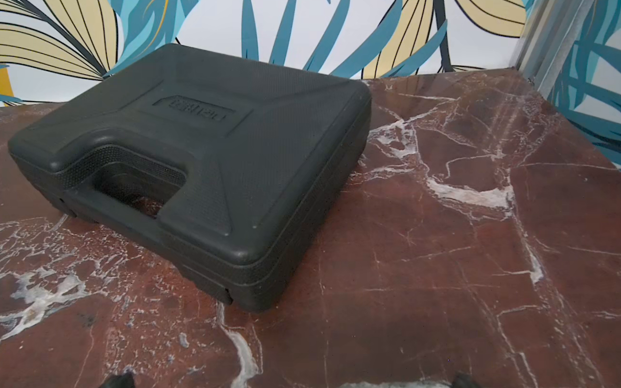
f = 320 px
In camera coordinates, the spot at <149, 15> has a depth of 37cm.
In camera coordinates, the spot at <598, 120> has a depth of 37cm.
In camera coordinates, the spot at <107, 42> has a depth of 39cm.
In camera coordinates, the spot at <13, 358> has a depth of 18cm.
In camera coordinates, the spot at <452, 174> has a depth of 29cm.
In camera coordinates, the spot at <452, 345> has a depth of 19cm.
